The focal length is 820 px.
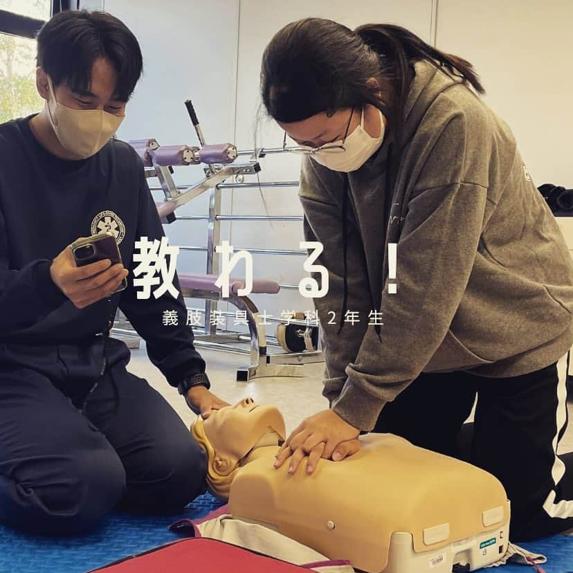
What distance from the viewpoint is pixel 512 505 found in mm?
1694

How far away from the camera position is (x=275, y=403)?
310cm

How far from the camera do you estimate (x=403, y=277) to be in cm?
144

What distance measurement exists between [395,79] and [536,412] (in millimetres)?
717

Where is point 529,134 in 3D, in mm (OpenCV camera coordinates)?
(1190, -744, 4015)

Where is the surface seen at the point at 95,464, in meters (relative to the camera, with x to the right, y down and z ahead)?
(-0.38, 0.35, 1.62)

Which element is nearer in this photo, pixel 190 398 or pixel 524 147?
pixel 190 398

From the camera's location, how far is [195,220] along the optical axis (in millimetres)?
5581

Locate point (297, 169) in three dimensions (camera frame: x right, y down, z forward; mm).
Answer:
(65, -712, 4953)

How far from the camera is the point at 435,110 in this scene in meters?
1.45

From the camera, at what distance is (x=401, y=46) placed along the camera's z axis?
4.88ft

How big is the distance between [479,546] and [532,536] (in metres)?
0.28

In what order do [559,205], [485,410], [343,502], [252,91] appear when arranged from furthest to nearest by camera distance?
1. [252,91]
2. [559,205]
3. [485,410]
4. [343,502]

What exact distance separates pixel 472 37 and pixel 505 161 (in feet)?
9.63

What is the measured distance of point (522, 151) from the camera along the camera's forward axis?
402cm

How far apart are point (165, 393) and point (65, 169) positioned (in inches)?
62.5

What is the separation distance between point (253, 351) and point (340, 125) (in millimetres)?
2533

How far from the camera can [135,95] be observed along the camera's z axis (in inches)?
232

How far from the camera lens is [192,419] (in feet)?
8.82

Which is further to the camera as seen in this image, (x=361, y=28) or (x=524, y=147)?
(x=524, y=147)

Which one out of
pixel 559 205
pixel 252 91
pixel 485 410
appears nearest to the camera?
pixel 485 410

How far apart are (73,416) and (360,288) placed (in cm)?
65
